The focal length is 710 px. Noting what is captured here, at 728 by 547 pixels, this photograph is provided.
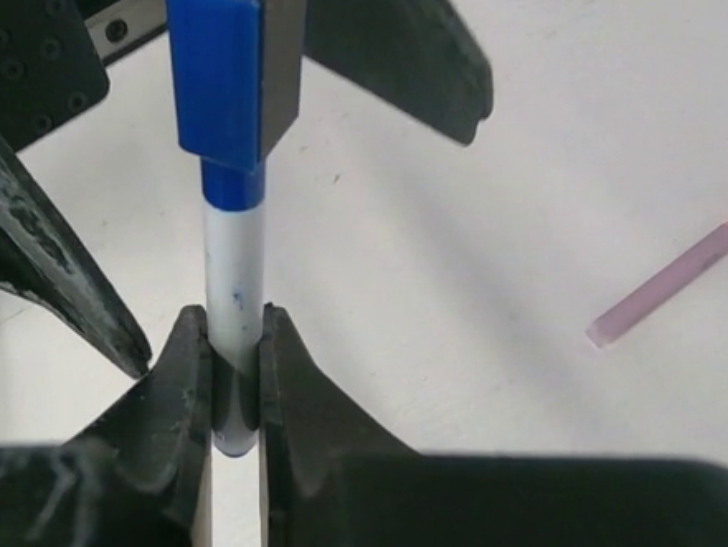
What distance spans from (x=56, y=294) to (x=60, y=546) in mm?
91

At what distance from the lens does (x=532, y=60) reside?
1.437 ft

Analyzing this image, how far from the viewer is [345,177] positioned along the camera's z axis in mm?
432

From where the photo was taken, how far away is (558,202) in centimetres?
39.1

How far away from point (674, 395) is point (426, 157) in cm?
17.8

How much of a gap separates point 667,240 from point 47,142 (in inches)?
16.82

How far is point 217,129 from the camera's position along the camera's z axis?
0.081m

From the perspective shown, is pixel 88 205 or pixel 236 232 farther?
pixel 88 205

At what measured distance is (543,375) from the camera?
1.153ft

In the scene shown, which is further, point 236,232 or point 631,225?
point 631,225

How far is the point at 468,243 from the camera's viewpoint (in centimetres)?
39.2

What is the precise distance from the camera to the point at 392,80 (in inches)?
5.68

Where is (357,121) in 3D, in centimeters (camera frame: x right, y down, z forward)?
(-0.5, -9.6, 45.1)

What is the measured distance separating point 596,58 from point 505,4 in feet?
0.245

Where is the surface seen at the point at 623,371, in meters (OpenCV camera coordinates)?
(0.114, 0.043, 0.345)

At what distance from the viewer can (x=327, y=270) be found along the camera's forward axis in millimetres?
406

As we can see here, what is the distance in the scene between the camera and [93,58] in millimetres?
157

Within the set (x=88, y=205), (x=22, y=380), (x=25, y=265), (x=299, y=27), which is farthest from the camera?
(x=88, y=205)

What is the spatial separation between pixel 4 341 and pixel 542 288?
1.093 feet

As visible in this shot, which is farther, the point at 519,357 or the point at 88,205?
the point at 88,205

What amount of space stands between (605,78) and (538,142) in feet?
0.177

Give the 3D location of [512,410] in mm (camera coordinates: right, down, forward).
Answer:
(67, 63, 348)

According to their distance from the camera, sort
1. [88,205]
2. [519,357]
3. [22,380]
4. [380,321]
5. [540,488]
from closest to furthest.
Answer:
1. [540,488]
2. [519,357]
3. [380,321]
4. [22,380]
5. [88,205]
